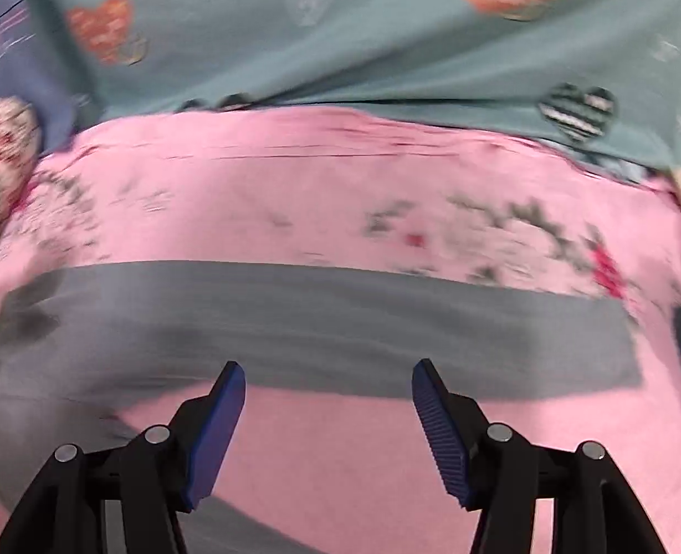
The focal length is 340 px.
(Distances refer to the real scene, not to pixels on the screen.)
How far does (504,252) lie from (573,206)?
0.160 metres

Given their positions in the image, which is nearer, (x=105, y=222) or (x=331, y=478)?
(x=331, y=478)

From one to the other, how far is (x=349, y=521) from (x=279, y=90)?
0.494 m

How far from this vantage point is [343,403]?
0.248 m

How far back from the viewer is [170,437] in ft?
0.225

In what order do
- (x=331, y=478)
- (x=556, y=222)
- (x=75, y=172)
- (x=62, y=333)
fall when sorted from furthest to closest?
(x=75, y=172), (x=556, y=222), (x=62, y=333), (x=331, y=478)

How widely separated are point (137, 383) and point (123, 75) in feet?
1.678

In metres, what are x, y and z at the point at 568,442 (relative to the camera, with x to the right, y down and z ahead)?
(0.199, 0.142, 0.219)

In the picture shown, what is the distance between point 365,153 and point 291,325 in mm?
241

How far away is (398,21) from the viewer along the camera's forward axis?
0.330 m

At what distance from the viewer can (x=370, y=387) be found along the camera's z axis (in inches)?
10.10

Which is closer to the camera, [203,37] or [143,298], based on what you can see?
[143,298]

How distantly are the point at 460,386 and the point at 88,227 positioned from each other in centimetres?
46.7

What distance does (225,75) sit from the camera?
423 mm

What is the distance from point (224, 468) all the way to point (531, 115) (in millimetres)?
582

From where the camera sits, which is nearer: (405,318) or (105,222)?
(405,318)

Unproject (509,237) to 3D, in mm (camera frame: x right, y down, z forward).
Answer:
(187, -44, 341)

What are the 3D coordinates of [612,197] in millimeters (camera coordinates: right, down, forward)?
(425, -125, 396)

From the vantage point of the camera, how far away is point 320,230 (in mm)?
344

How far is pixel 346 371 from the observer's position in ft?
0.866

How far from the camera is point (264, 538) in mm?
185

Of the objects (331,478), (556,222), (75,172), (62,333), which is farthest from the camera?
(75,172)

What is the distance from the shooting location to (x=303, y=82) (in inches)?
16.06
